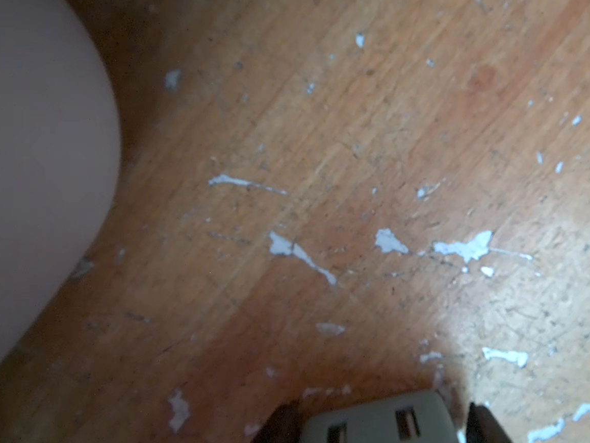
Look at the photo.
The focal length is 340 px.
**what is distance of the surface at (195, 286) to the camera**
0.099 m

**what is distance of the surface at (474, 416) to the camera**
0.077 m

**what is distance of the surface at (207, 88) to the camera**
0.093 m

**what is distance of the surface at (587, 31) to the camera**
0.075 m

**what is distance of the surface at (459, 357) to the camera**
0.089 m

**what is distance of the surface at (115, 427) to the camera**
0.107 m

